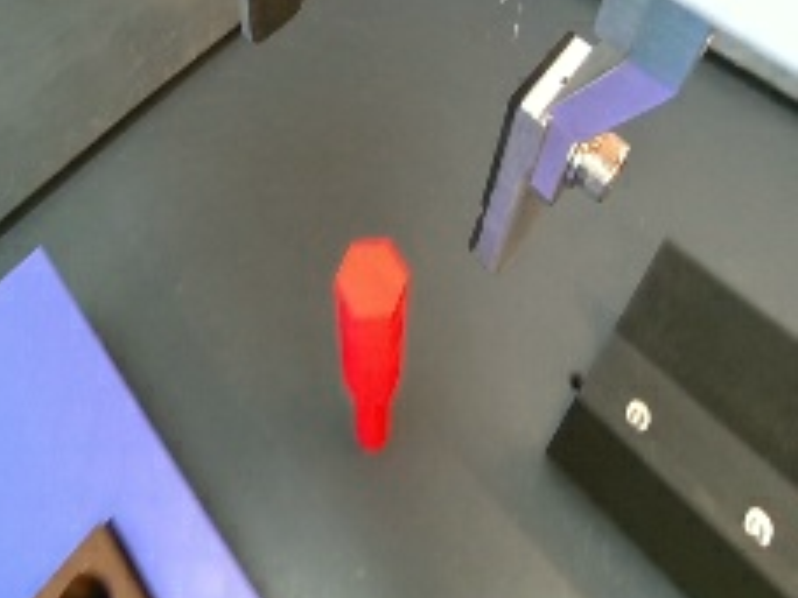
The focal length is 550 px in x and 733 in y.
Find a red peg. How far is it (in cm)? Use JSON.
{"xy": [372, 278], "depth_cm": 16.9}
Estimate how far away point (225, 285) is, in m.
0.29
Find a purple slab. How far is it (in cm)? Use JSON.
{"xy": [22, 435], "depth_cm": 20.0}
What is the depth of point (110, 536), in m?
0.17
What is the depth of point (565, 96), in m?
0.10
